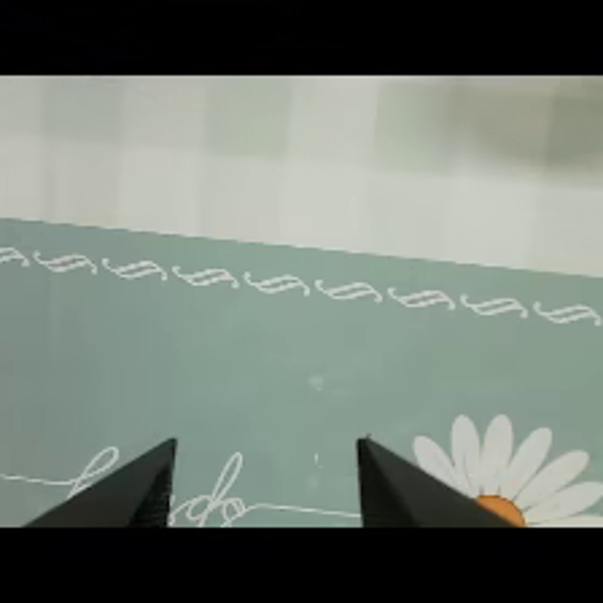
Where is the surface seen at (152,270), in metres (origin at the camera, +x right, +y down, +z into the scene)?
(-0.056, -0.033, 0.313)

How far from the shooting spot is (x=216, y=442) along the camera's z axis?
32.8 cm

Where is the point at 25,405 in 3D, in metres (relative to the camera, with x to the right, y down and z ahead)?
(-0.126, 0.037, 0.329)

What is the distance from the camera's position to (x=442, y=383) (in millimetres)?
316

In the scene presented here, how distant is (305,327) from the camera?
0.315m

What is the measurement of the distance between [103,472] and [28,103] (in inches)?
7.54

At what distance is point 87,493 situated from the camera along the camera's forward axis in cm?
14.8

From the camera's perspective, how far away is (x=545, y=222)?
30.0 cm

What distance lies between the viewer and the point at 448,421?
31.9cm

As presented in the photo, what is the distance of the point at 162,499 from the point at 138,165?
7.32 inches

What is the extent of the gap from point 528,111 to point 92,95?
0.208 meters

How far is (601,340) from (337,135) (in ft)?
0.547

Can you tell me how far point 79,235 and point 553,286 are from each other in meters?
0.237

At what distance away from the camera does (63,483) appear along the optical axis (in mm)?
335

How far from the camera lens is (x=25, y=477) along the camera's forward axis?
33.6 cm

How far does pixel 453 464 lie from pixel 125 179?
22.3 cm

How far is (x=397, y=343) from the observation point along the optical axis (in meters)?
0.314

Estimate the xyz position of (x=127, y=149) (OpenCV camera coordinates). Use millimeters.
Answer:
(-66, -91, 303)
